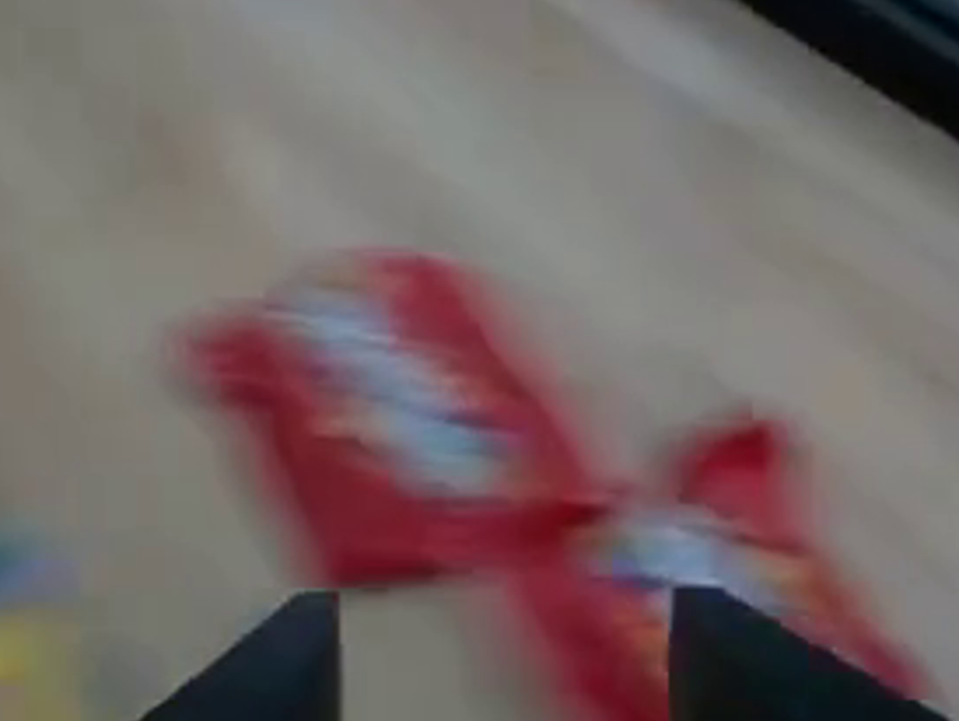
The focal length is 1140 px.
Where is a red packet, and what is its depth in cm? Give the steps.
Location: (411, 435)
Endpoints: (280, 495), (505, 354)
Size in pixels = sqrt((505 - 280)**2 + (495 - 354)**2) = 266 px
Actual size ~ 5.9 cm
Depth = focal length * actual size / size in pixels = 1140 * 5.9 / 266 = 25.3 cm
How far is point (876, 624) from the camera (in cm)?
22.4
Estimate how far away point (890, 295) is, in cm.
26.8
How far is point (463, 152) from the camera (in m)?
0.301
